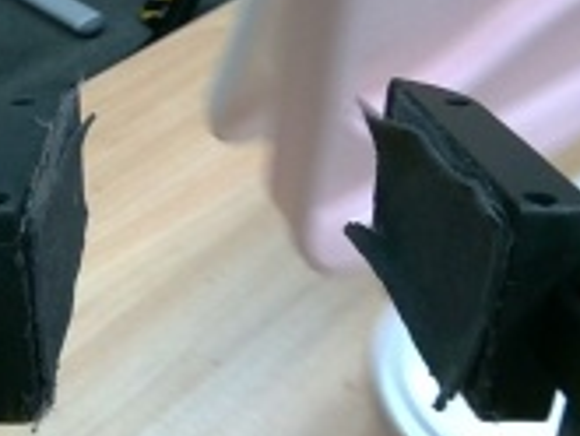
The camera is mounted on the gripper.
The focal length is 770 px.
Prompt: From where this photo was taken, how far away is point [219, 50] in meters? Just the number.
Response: 0.450

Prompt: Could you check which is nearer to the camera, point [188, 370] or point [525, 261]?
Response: point [525, 261]

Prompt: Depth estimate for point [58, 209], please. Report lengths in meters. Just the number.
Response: 0.094

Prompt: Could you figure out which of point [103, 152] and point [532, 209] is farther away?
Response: point [103, 152]

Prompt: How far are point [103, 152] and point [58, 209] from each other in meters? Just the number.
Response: 0.301

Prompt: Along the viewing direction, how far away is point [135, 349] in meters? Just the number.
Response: 0.307

